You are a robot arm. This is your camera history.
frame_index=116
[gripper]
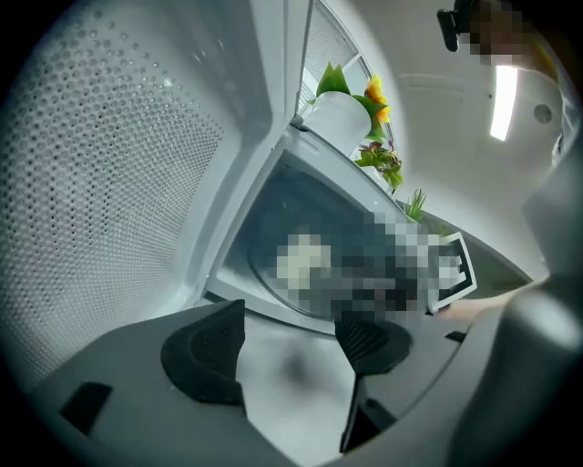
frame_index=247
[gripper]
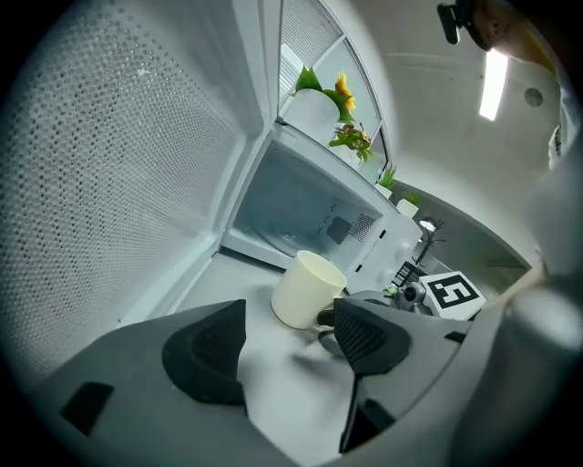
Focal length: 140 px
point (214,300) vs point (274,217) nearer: point (214,300)
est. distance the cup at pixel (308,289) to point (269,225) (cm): 26.5
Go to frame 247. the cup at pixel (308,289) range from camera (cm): 15.5
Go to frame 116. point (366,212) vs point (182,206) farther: point (366,212)
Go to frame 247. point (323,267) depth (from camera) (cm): 16.5
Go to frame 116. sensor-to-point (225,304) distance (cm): 7.3
